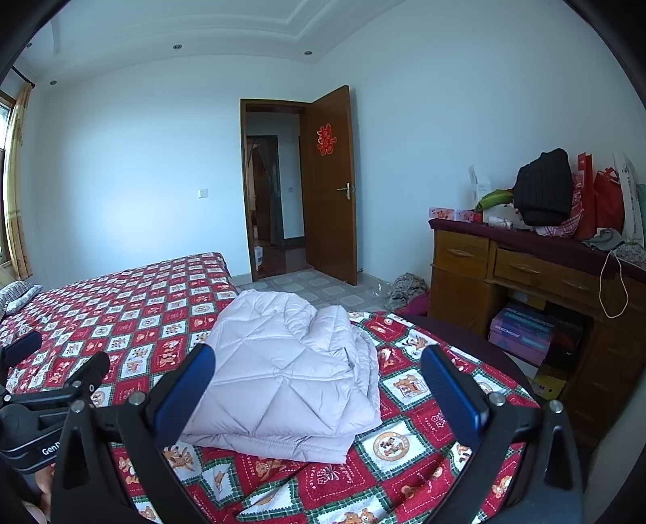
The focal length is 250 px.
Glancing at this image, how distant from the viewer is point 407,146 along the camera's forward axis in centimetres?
157.4

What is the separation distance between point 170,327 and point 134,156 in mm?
2190

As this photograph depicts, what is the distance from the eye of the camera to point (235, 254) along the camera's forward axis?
2525mm

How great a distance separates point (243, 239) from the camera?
2.53 meters

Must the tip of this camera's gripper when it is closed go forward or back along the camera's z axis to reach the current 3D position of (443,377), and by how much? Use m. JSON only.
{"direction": "back", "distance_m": 0.046}

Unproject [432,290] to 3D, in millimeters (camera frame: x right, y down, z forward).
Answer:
(539, 78, 1066)

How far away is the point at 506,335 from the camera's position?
758 millimetres

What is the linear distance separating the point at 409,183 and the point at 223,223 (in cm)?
180.6

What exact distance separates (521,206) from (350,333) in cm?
88.6

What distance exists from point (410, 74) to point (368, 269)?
1.79 m

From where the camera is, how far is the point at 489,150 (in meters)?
1.02

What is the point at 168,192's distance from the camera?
6.610 feet

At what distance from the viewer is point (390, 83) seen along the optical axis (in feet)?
4.88

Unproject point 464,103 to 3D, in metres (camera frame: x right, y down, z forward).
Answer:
(0.913, -1.056, 1.045)

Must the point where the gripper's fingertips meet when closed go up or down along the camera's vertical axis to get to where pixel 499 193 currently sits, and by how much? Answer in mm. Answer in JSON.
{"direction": "up", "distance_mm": 421}

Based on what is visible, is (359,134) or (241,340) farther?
(359,134)

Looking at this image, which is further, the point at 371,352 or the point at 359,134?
the point at 359,134

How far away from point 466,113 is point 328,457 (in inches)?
67.71

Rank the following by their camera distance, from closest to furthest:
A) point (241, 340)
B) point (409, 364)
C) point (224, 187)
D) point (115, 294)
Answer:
point (241, 340) < point (409, 364) < point (115, 294) < point (224, 187)

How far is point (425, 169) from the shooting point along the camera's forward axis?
150.0 cm

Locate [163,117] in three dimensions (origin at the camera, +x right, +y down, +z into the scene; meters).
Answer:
(-1.538, -1.568, 1.746)

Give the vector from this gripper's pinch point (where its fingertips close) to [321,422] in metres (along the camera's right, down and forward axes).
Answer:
(0.005, 0.136, 0.119)

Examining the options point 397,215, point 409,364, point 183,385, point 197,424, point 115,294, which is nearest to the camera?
point 183,385

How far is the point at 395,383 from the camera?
1.261ft

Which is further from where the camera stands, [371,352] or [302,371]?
[371,352]

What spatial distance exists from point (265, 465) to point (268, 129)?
4.43 metres

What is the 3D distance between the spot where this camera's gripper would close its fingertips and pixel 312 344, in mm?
229
